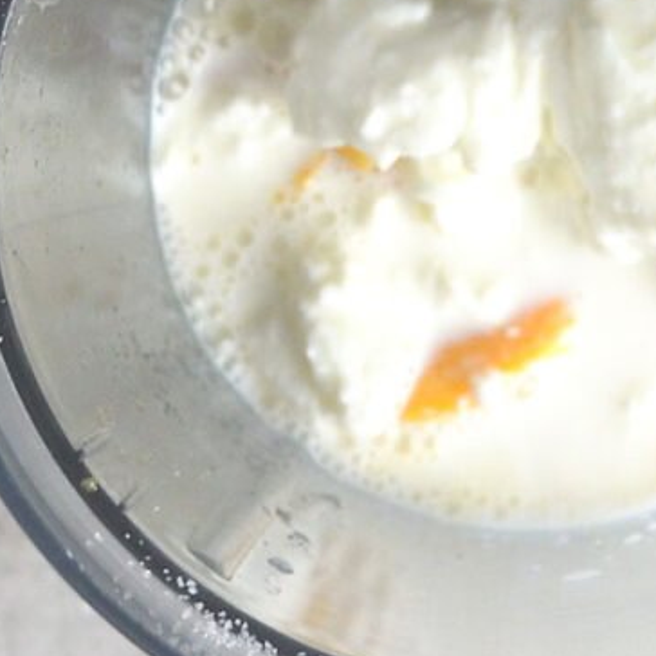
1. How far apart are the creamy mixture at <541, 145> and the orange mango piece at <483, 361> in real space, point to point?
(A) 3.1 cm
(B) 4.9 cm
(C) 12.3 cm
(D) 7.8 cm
A
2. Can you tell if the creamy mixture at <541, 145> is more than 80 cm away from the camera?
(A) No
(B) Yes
A
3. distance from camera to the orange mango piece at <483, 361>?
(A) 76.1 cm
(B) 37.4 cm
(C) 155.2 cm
B
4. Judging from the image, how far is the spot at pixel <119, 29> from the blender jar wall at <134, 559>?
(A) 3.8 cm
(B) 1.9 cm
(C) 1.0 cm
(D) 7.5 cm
D
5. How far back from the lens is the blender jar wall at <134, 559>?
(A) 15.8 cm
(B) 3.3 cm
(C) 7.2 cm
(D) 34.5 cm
D
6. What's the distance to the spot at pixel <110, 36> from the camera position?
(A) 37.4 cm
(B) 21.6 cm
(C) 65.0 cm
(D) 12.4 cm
A
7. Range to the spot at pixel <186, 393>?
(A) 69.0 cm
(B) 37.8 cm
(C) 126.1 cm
B
